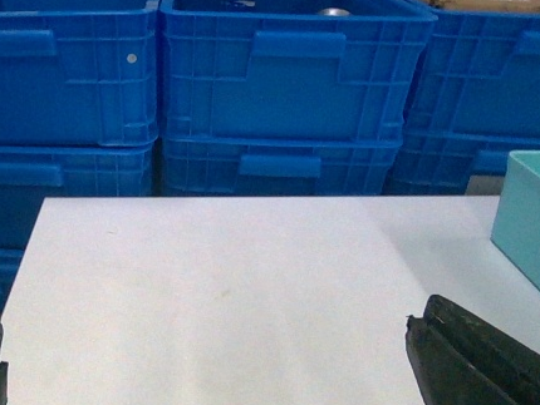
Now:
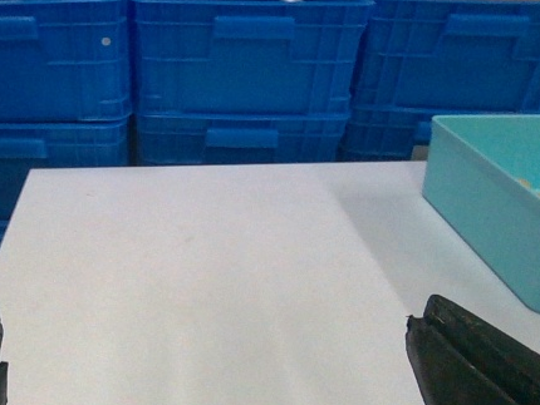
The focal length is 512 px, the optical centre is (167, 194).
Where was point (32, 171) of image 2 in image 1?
[46, 199]
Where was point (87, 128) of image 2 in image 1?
[108, 154]
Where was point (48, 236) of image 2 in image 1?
[63, 284]
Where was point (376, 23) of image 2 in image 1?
[436, 40]
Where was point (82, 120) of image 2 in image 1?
[103, 145]
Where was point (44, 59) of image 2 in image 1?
[62, 77]
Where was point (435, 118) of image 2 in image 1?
[512, 153]
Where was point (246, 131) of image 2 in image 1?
[286, 158]
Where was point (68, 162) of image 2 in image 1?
[86, 190]
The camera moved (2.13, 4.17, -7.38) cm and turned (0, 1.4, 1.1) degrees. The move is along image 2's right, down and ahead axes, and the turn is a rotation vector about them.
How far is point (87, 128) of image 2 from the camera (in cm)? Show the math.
Match in image 1: (108, 154)
Lens distortion: small
Corrected for the turn = (108, 154) rotated by (0, -1.4, -1.1) degrees = (95, 155)
Disparity in y = 155 - 128 = 27 px
Pixels from centre = 155 - 194 = -39 px
Depth = (focal length × move down - pixels from centre × move ahead) / disparity = (512 × 4.17 - (-39) × (-7.38)) / 27 = (2135.04 - 287.82) / 27 = 1847.22 / 27 = 68.4 cm
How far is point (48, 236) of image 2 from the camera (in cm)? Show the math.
Match in image 1: (63, 284)
Lens distortion: small
Corrected for the turn = (63, 284) rotated by (0, -1.4, -1.1) degrees = (52, 287)
Disparity in y = 287 - 236 = 51 px
Pixels from centre = 287 - 194 = 93 px
Depth = (focal length × move down - pixels from centre × move ahead) / disparity = (512 × 4.17 - 93 × (-7.38)) / 51 = (2135.04 - (-686.34)) / 51 = 2821.38 / 51 = 55.3 cm
